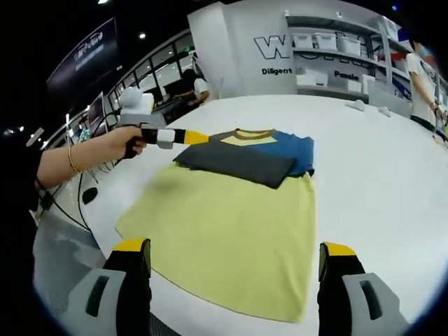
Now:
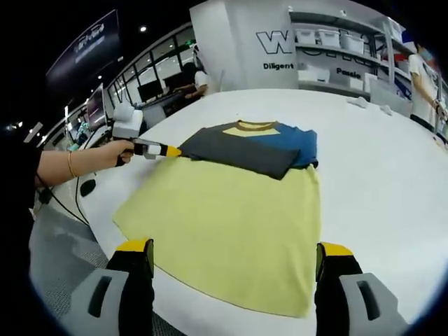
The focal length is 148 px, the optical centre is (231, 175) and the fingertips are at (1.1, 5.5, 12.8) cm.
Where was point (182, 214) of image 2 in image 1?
[182, 222]
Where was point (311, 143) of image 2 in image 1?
[308, 150]
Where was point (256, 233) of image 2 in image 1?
[252, 241]
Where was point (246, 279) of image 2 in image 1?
[241, 285]
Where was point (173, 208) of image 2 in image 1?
[173, 217]
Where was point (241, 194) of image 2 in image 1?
[237, 204]
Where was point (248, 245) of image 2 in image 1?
[243, 252]
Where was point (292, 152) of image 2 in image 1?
[288, 161]
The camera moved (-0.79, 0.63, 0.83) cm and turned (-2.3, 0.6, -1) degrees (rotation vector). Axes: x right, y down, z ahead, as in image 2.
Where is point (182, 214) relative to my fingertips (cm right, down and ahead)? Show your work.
Same point in image 1: (182, 222)
Lens distortion: small
Without the rotation = (182, 222) rotated by (2.3, -0.6, 1) degrees = (180, 215)
Disparity in x = 180 - 182 = -2 px, too small to triangulate
Depth by eye ≈ 22.4 cm
Right of the camera ≈ -8.0 cm
Down from the camera ≈ 6.4 cm
From the fingertips = (right, down, depth) - fingertips = (-8.0, 6.4, 22.4) - (1.1, 5.5, 12.8) = (-9.1, 0.9, 9.6) cm
Would closing now pinch that exact spot? no
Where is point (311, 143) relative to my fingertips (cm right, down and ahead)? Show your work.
Same point in image 1: (308, 150)
Lens distortion: too large to triangulate
Depth by eye ≈ 28.3 cm
Right of the camera ≈ 17.3 cm
Down from the camera ≈ -7.0 cm
From the fingertips = (right, down, depth) - fingertips = (17.3, -7.0, 28.3) - (1.1, 5.5, 12.8) = (16.2, -12.5, 15.5) cm
Would closing now pinch that exact spot? no
